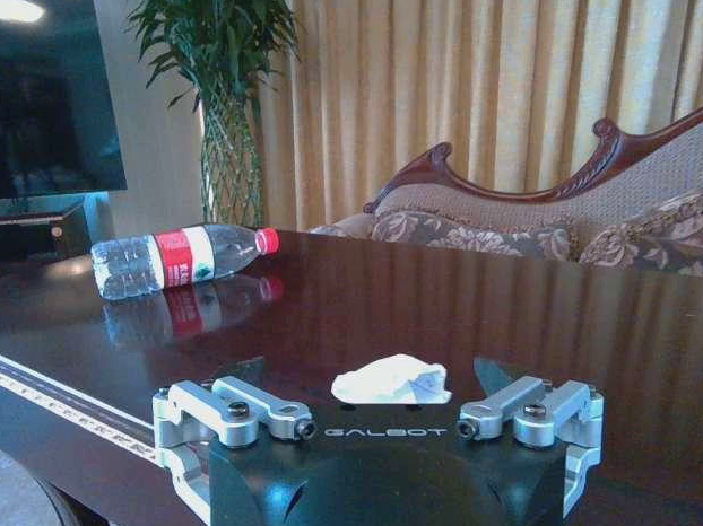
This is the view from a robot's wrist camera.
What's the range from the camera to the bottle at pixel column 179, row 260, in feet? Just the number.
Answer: 1.6
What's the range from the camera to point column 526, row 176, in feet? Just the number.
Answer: 7.0
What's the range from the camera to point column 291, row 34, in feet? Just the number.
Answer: 6.7
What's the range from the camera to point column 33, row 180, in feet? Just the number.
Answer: 6.7
